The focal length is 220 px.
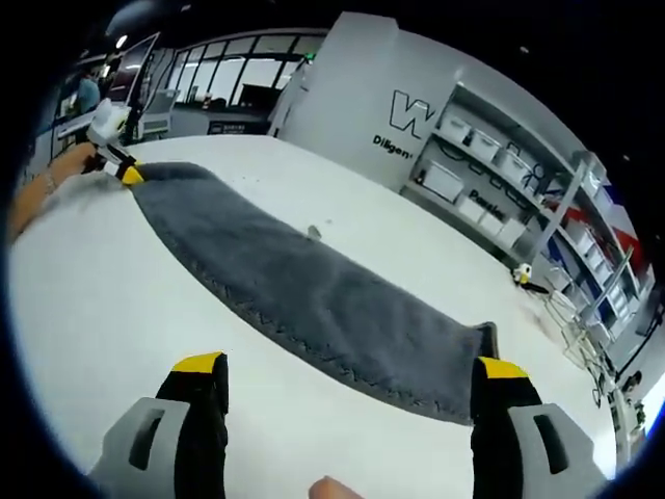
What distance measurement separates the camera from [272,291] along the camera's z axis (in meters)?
0.23

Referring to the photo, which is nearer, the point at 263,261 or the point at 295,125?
the point at 263,261

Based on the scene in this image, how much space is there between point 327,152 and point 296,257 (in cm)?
259.0

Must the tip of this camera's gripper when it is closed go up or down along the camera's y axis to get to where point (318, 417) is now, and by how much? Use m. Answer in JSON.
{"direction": "down", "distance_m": 0.073}

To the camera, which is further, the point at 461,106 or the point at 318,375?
the point at 461,106

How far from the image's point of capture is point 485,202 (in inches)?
84.23

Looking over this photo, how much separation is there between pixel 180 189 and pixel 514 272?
1148 millimetres

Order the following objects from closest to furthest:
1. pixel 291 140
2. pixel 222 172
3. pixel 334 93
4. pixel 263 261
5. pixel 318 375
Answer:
pixel 318 375 < pixel 263 261 < pixel 222 172 < pixel 334 93 < pixel 291 140

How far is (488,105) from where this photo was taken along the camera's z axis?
1.32m

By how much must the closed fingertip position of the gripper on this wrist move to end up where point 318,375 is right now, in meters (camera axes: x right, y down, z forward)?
(-0.034, 0.050, 0.049)

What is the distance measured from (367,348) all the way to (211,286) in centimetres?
17.5

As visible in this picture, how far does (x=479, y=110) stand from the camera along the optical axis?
5.273ft

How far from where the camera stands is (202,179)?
14.12 inches

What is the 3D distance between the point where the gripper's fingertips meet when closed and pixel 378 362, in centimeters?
9.4

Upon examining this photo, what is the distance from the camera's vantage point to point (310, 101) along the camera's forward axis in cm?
220.2

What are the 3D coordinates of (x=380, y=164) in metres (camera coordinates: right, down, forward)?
(0.440, -1.115, 2.426)

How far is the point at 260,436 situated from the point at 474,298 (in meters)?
0.47

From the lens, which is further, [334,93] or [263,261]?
[334,93]

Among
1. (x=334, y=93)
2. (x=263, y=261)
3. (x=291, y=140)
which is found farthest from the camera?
(x=291, y=140)

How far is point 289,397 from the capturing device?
0.490ft

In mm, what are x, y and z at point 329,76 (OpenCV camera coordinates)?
(-170, -2234, 2008)

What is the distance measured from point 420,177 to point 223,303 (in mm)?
2242

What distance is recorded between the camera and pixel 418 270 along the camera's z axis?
41.4 cm

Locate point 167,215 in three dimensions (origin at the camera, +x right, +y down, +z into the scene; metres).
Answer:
(-0.254, -0.062, 0.238)

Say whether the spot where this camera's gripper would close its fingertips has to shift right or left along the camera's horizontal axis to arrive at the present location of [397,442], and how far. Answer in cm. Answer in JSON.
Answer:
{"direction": "right", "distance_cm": 3.7}

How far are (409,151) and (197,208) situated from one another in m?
2.48

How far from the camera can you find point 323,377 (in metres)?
0.18
